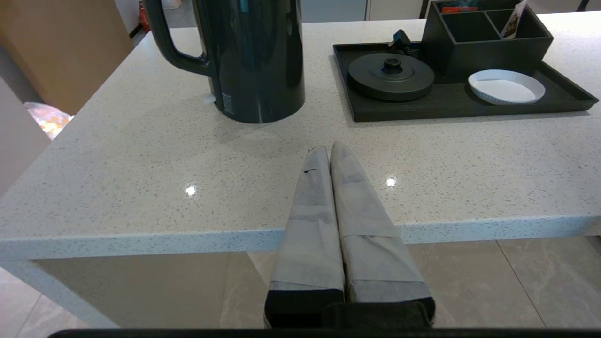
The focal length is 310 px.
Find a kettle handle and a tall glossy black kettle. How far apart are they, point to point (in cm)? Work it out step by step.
Kettle handle: pixel (197, 65), depth ≈ 36.6 cm
Tall glossy black kettle: pixel (249, 60), depth ≈ 36.7 cm
Difference in the image plane ≈ 6.3 cm
Depth difference = 36.7 − 36.6 = 0.1 cm
Straight-line distance = √(difference in the image plane² + depth difference²) = √(6.3² + 0.1²) = 6.3 cm
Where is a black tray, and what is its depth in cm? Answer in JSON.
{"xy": [451, 101], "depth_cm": 46.8}
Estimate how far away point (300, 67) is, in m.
0.422
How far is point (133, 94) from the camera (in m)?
0.515
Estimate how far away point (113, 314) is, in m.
0.469
